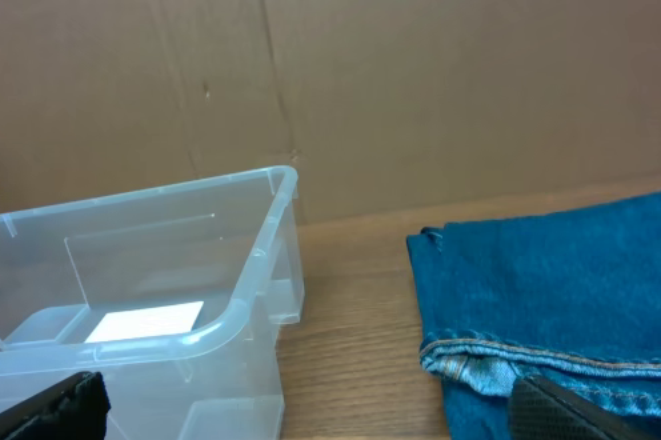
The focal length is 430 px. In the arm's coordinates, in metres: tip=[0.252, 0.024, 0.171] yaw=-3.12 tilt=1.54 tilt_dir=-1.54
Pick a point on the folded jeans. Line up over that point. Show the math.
Folded jeans: at (591, 294)
Spot straight below the gripper: below the image
Gap right in the image ~ 0.181 m
Gap up in the image ~ 0.193 m
Image right, in the arm's axes = (cos(yaw), sin(yaw)) = (cos(-3.12), sin(-3.12)) = (-1.000, -0.022)
Image up, in the arm's axes = (-sin(yaw), cos(yaw)) = (0.022, -1.000)
Move = gap right * image right + gap up * image up = 0.181 * (-1.000, -0.022) + 0.193 * (0.022, -1.000) = (-0.177, -0.197) m
New position = tip + move = (0.252, 0.024) + (-0.177, -0.197) = (0.075, -0.173) m
Distance to move = sqrt((-0.177)**2 + (-0.197)**2) = 0.265 m
Lined up before moving (within 0.02 m)? 0.265 >= 0.02, so no
